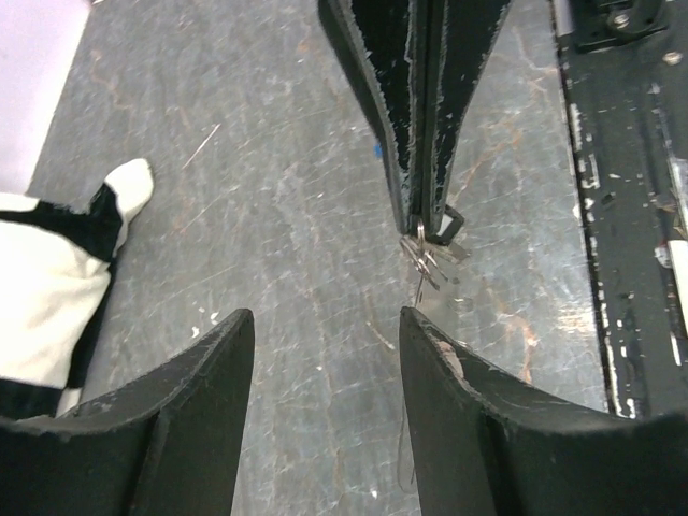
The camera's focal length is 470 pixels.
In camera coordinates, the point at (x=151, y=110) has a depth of 62 centimetres.
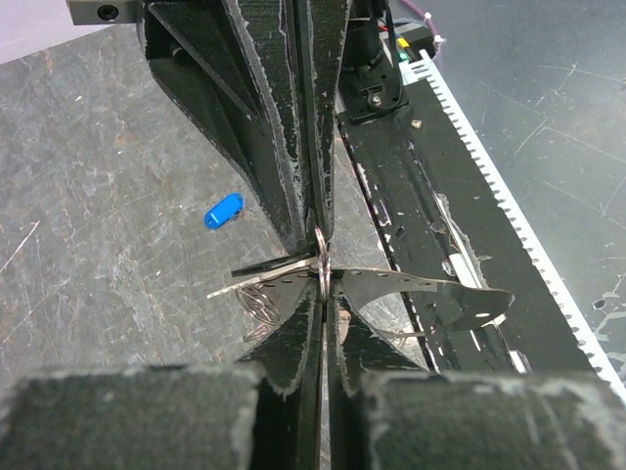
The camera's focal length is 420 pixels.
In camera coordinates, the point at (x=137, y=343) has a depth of 41 centimetres.
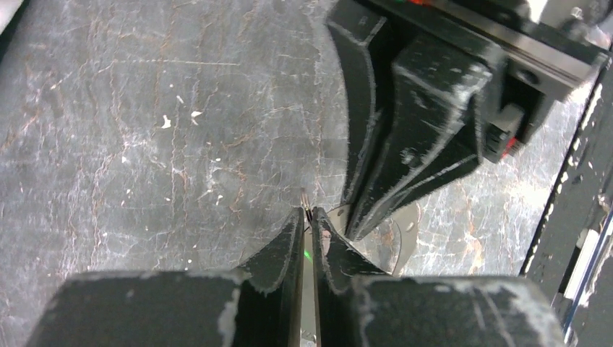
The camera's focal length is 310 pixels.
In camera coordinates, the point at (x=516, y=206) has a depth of 29 centimetres.
